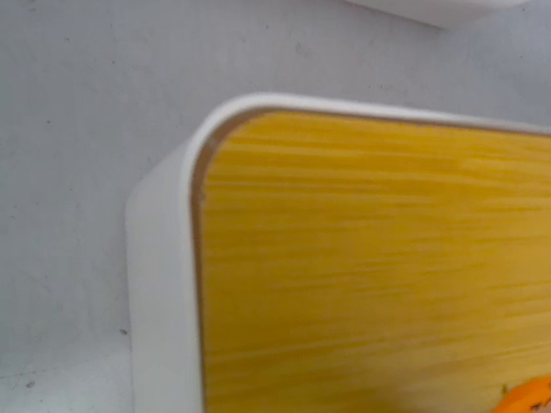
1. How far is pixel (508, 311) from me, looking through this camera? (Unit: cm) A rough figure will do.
about 9cm
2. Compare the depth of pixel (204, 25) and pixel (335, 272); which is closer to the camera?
pixel (335, 272)
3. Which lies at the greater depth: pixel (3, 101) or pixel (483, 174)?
pixel (3, 101)
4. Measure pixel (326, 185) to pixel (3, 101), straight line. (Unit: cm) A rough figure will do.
about 10cm
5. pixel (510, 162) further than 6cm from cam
yes
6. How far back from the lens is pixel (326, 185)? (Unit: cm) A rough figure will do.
about 7cm
